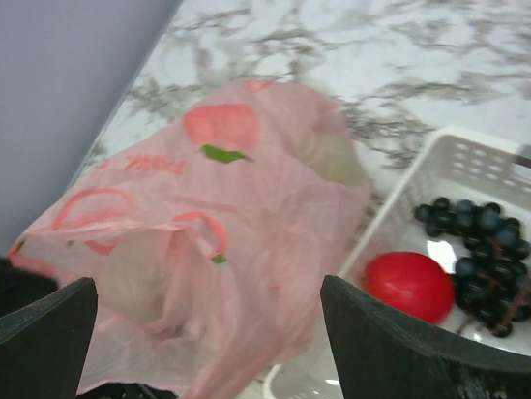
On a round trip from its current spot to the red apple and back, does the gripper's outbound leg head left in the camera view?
no
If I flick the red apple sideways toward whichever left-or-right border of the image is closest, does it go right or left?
right
